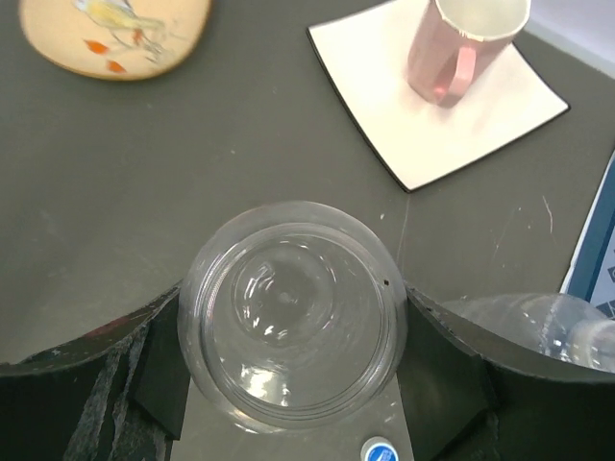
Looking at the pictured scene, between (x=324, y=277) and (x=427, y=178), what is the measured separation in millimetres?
288

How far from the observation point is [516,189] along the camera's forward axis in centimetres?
40.2

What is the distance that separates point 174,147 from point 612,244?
0.47 m

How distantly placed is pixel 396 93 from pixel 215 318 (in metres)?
0.36

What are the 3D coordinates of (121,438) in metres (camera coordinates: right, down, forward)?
(-0.039, 0.043, 0.078)

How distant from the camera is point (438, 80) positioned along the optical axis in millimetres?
358

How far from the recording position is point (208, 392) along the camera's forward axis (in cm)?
11.5

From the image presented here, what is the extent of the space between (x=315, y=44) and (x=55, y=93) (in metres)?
0.28

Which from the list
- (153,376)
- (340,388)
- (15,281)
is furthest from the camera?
(15,281)

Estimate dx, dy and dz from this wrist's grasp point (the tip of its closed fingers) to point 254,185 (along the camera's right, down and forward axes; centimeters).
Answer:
(-5.1, -6.9, 23.8)

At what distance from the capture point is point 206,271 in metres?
0.12

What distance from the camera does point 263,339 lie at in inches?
4.71

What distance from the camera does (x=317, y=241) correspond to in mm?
116

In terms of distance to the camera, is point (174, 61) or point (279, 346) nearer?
point (279, 346)

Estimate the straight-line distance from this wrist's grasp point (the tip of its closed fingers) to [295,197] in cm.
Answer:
24.4

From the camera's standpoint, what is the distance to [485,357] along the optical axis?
0.245ft

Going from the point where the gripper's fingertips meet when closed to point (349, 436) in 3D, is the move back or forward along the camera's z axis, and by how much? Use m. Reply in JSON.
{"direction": "forward", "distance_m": 0.188}

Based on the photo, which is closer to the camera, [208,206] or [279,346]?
[279,346]

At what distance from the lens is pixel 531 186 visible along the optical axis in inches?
15.88

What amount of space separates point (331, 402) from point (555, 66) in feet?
1.65

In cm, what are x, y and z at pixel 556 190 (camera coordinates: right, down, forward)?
(27.1, -4.7, 40.4)

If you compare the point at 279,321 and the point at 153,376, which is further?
the point at 279,321

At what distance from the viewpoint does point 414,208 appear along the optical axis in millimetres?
391

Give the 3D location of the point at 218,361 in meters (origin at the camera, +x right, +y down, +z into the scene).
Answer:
(-0.027, 0.039, 0.116)

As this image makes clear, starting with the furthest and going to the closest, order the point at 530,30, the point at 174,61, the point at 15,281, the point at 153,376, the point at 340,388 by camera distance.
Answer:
the point at 530,30 > the point at 174,61 > the point at 15,281 > the point at 340,388 > the point at 153,376

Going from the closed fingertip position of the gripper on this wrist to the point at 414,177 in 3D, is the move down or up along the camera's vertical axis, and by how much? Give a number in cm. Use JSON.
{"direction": "up", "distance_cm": 7.6}

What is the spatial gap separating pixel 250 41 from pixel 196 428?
0.41 m
